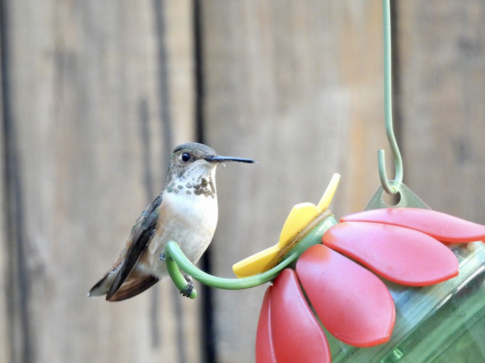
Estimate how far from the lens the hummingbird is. 38.5 centimeters
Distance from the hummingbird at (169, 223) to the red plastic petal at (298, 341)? 11.2 centimeters
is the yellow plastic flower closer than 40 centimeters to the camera yes
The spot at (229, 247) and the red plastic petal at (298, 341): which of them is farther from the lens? the spot at (229, 247)
